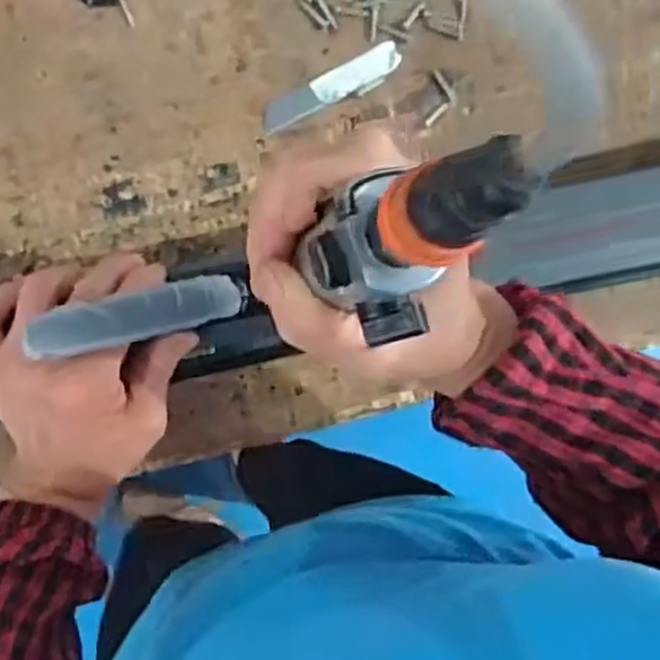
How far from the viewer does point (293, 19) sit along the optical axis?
547 mm

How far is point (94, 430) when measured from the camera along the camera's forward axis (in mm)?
422

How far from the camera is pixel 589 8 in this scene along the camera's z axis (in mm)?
586

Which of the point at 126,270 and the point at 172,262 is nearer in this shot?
the point at 126,270

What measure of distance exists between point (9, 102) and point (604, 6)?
1.346 feet

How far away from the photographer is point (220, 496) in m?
1.299

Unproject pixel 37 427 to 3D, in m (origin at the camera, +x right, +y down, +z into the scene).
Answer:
(-0.159, 0.052, 0.427)

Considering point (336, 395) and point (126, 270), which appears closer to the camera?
point (126, 270)

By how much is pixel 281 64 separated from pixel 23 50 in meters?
0.171

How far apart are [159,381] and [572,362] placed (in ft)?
0.710

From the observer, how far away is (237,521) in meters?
1.288

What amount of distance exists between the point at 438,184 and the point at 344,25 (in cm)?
38.4

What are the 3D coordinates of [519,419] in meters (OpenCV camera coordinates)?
(0.080, 0.038, 0.368)

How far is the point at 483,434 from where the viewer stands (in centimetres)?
37.3

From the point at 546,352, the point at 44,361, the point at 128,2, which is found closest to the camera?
the point at 546,352

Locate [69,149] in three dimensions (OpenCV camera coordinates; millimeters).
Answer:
(-172, -119, 517)

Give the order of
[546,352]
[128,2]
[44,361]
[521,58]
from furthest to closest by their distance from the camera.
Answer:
[521,58]
[128,2]
[44,361]
[546,352]

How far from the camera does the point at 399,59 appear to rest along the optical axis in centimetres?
55.9

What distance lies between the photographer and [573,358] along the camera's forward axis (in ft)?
1.221

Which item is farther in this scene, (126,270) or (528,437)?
(126,270)

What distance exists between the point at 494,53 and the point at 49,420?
1.261 feet

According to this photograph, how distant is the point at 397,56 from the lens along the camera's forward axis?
55.8 cm

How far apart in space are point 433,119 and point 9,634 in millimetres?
409
